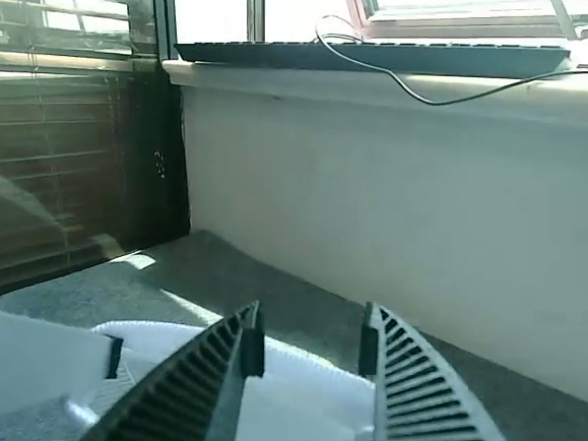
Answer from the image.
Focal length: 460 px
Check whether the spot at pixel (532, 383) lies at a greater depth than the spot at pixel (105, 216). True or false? false
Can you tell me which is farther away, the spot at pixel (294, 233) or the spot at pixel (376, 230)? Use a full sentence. Depth comparison of the spot at pixel (294, 233) and the spot at pixel (376, 230): the farther is the spot at pixel (294, 233).
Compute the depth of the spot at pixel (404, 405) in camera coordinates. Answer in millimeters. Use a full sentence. The spot at pixel (404, 405) lies at roughly 86 mm from the camera.
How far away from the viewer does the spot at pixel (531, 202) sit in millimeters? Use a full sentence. The spot at pixel (531, 202) appears at a camera distance of 392 mm.
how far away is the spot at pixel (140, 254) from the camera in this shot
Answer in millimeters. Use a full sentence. Seen from the camera, the spot at pixel (140, 254) lies at a depth of 688 mm.
